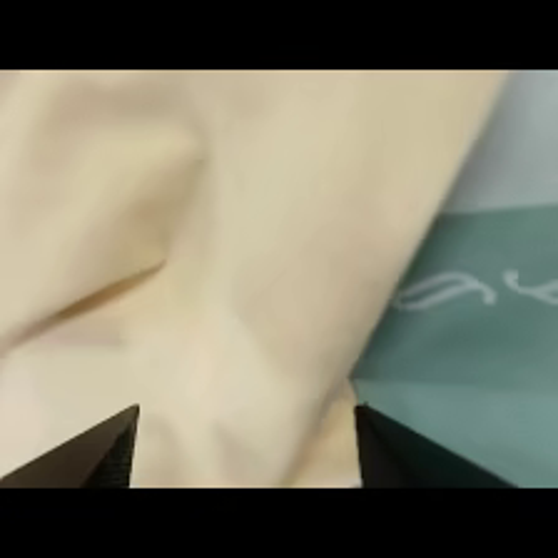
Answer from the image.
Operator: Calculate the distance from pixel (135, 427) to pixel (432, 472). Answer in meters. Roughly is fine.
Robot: I get 0.09 meters.
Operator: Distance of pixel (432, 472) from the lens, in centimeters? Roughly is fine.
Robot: 14 centimeters or so.
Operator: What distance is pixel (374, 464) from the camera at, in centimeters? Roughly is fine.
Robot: Approximately 18 centimeters.
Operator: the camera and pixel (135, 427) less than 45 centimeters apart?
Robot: Yep
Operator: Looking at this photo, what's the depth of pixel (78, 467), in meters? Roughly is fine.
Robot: I'd say 0.14 meters.
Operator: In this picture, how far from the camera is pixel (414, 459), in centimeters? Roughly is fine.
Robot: Maybe 15 centimeters.
